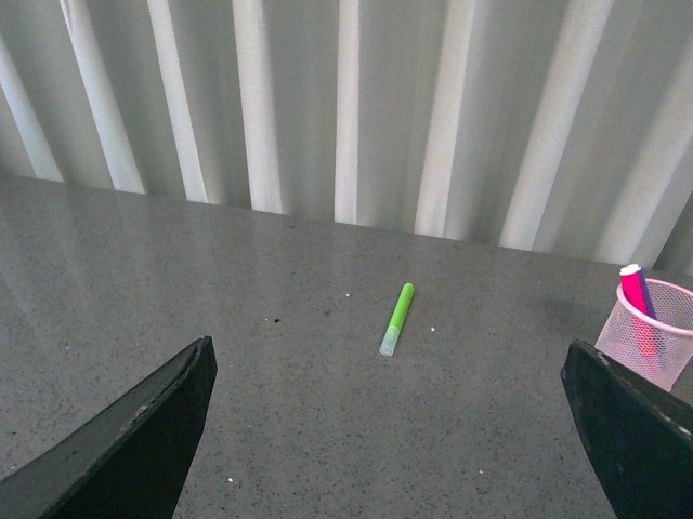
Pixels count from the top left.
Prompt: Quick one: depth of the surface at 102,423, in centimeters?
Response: about 6.9 cm

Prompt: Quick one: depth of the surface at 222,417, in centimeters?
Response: about 40.5 cm

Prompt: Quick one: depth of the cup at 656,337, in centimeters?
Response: about 41.2 cm

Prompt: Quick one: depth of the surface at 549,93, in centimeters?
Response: about 58.0 cm

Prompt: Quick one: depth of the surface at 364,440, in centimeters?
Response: about 38.9 cm

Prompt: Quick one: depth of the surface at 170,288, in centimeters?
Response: about 57.5 cm

